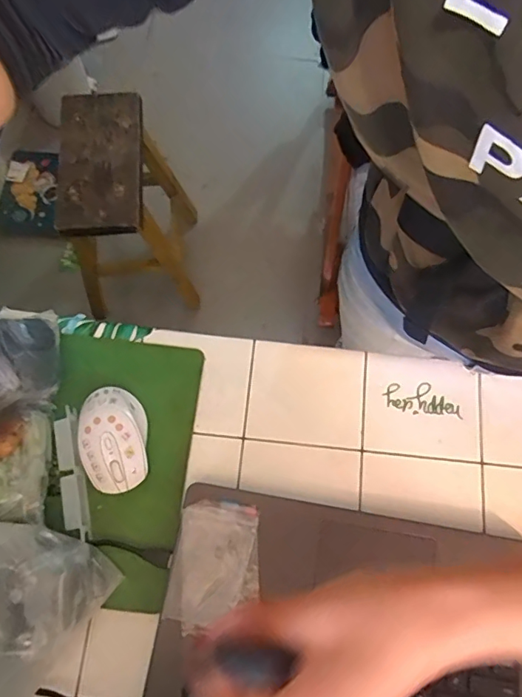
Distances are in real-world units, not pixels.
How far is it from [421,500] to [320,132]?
1305 millimetres

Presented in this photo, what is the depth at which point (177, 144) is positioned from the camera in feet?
4.613

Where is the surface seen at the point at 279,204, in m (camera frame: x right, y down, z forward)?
(0.052, -0.415, 1.421)

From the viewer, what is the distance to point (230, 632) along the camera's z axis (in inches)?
9.30

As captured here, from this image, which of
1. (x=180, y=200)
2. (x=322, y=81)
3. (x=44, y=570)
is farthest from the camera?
(x=322, y=81)

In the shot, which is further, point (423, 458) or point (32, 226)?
point (32, 226)

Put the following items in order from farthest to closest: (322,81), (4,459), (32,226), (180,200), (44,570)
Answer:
(322,81)
(32,226)
(180,200)
(4,459)
(44,570)

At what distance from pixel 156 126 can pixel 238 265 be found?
1.454ft

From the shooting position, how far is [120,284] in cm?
121.7

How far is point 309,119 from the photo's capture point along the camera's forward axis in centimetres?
152.8

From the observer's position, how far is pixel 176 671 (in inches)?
16.43

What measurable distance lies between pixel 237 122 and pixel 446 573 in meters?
1.492

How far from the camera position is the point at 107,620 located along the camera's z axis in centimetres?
44.7

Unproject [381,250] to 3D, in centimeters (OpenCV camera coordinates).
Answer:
(10.3, -8.4, 42.4)

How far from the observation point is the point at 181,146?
141.7cm

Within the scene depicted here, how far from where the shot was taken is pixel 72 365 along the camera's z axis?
508mm

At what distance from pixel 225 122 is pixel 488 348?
1299mm

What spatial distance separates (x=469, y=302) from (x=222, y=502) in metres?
0.279

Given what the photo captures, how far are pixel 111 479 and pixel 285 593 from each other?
0.188 metres

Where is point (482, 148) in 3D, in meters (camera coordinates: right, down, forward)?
(0.099, -0.089, 0.220)

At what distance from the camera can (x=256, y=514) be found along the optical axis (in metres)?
0.455

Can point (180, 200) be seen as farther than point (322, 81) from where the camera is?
No
